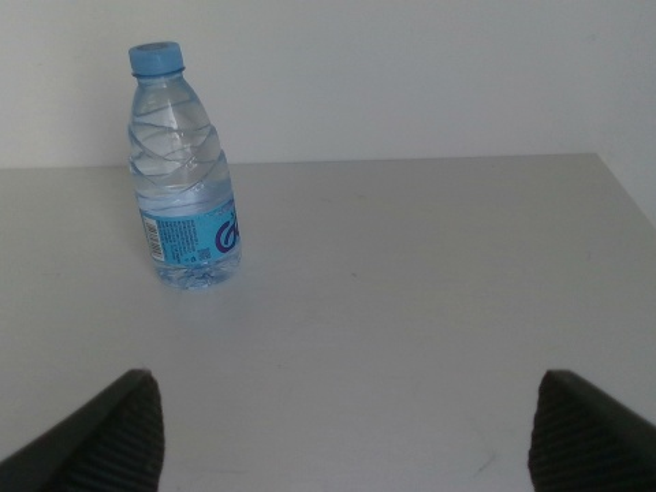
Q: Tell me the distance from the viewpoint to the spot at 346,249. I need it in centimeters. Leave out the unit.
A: 48.4
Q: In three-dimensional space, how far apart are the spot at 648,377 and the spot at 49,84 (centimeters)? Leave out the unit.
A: 58.1
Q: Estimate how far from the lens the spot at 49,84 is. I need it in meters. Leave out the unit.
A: 0.618
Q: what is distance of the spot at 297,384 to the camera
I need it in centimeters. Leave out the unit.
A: 34.9
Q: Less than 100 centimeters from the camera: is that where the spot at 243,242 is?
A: yep
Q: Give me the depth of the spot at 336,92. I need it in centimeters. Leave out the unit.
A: 61.0
